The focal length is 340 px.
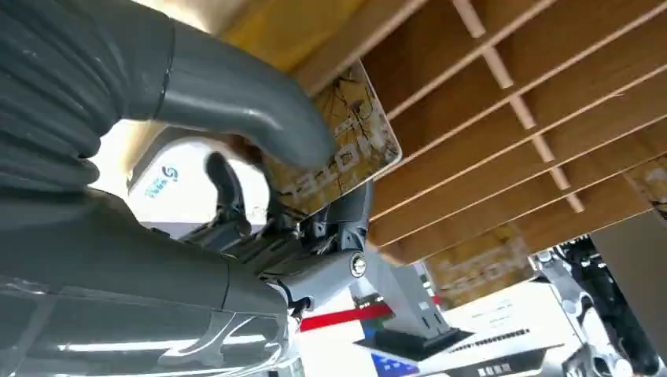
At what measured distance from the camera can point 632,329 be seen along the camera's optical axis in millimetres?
1555

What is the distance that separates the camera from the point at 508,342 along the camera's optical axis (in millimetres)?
6681

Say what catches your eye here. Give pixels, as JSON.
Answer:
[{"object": "patterned yellow-brown card", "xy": [347, 141]}, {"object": "holder", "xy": [512, 118]}]

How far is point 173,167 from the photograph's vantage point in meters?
0.225

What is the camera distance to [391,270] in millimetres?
1442

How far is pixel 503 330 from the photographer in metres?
6.790

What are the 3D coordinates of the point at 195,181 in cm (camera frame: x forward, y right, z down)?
(24.2, -9.8, -0.7)

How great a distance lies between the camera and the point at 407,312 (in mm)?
1371

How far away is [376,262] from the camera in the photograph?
58.55 inches

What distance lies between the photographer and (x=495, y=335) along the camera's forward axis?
685.5cm
